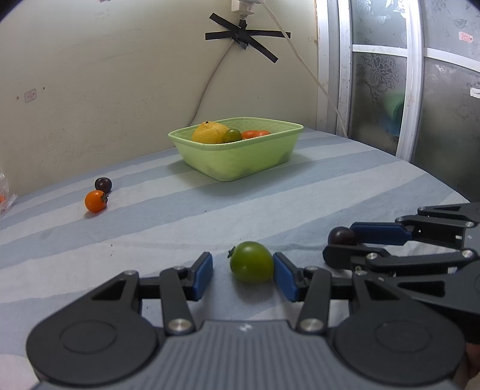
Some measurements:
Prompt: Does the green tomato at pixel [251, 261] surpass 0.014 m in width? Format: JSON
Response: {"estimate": true}

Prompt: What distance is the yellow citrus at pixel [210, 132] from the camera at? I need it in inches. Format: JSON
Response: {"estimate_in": 12.3}

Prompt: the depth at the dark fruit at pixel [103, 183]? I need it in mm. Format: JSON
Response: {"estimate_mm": 269}

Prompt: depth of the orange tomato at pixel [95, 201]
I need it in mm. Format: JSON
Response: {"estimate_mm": 228}

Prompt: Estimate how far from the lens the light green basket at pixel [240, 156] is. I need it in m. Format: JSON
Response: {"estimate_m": 0.263}

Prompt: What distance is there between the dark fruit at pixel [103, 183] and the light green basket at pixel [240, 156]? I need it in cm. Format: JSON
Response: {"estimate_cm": 19.7}

